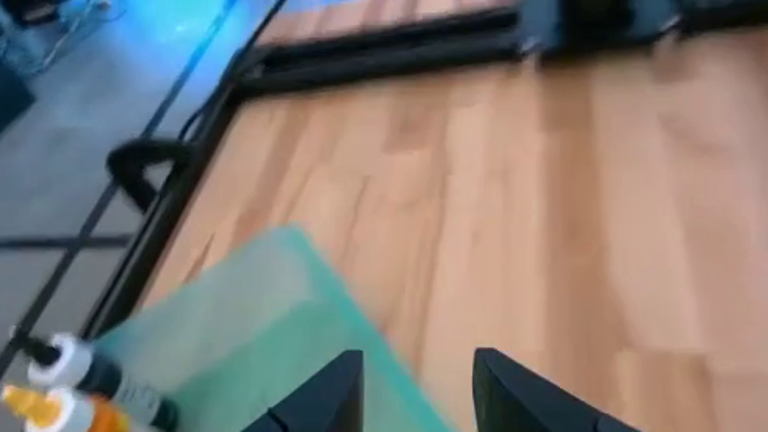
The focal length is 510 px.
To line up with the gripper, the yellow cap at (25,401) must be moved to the right in this image.
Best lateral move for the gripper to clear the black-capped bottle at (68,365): right.
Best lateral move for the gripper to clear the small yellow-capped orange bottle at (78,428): right.
